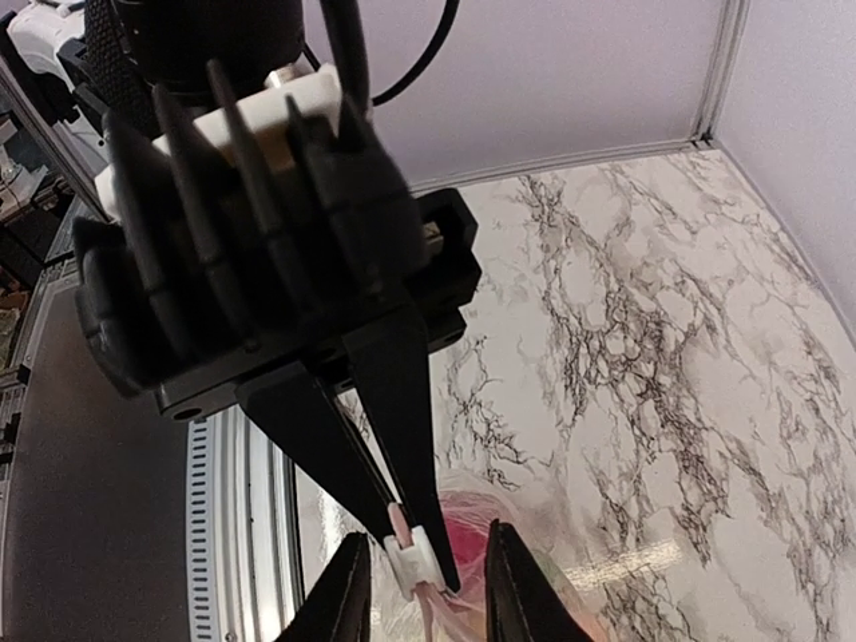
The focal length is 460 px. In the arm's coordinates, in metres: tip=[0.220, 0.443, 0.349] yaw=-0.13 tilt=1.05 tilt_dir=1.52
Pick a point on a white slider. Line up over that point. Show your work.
White slider: at (417, 566)
Spot straight below the gripper: (432, 557)
Offset right in the image ≈ -0.004 m
Offset up in the image ≈ -0.002 m
Image right, in the arm's axes = (cos(yaw), sin(yaw)) = (cos(-0.13), sin(-0.13)) = (0.992, -0.130)
Image up, in the arm's axes = (-sin(yaw), cos(yaw)) = (0.130, 0.992)
Move = offset right × image right + offset up × image up = -0.004 × (0.992, -0.130) + (-0.002) × (0.130, 0.992) = (-0.004, -0.001) m
New position = tip + move = (0.220, 0.443) + (-0.004, -0.001) = (0.216, 0.442) m
Distance to move = √((-0.004)² + (-0.001)²) = 0.004 m
Already lined up (within 0.02 m)? 0.004 < 0.02, so yes
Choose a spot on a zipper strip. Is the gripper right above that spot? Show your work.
Zipper strip: at (399, 519)
Spot straight below the gripper: (432, 557)
Offset right in the image ≈ -0.007 m
Offset up in the image ≈ 0.010 m
Image right, in the arm's axes = (cos(yaw), sin(yaw)) = (cos(-0.13), sin(-0.13)) = (0.992, -0.130)
Image up, in the arm's axes = (-sin(yaw), cos(yaw)) = (0.130, 0.992)
Move = offset right × image right + offset up × image up = -0.007 × (0.992, -0.130) + 0.010 × (0.130, 0.992) = (-0.006, 0.011) m
New position = tip + move = (0.220, 0.443) + (-0.006, 0.011) = (0.214, 0.454) m
Distance to move = √((-0.006)² + 0.011²) = 0.013 m
Lined up (within 0.02 m)? 0.013 < 0.02, so yes
